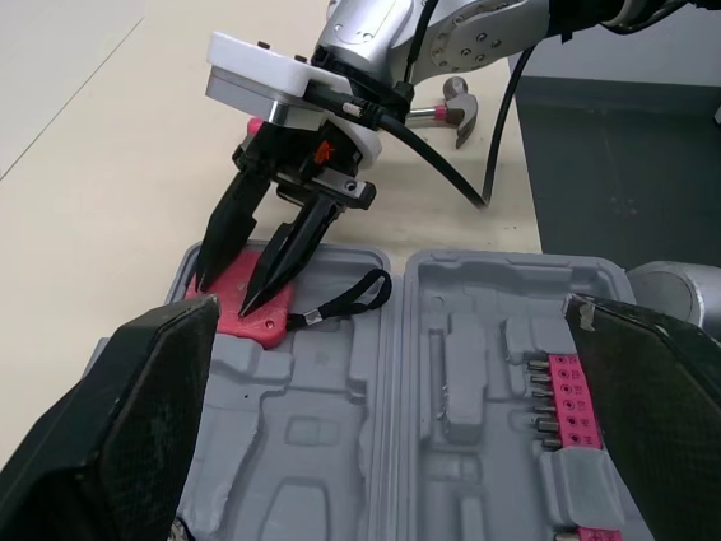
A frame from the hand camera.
Q1. So is pixel (x=163, y=400) further from the camera than 20 cm, would you say?
A: No
B: Yes
A1. A

Q2. In this picture, how far from the camera is pixel (x=635, y=401)?
A: 15.2 cm
B: 4.2 cm
C: 8.0 cm
D: 2.2 cm
A2. C

Q3. Is it more than 3.9 cm from the camera to pixel (x=606, y=387)?
A: Yes
B: No
A3. A

Q4. Pixel (x=378, y=49): more than 15 cm from the lens or not?
A: No
B: Yes
A4. B

Q5. How far away does pixel (x=307, y=493) sit from the point where this was shot?
A: 21.3 cm
B: 34.5 cm
A5. A

Q6. what depth is pixel (x=384, y=344) at
A: 25.0 cm
B: 118.0 cm
C: 54.3 cm
D: 11.5 cm
A6. A

Q7. What depth does the camera see pixel (x=443, y=298) at?
A: 3.0 cm
B: 6.2 cm
C: 27.4 cm
D: 13.1 cm
A7. C

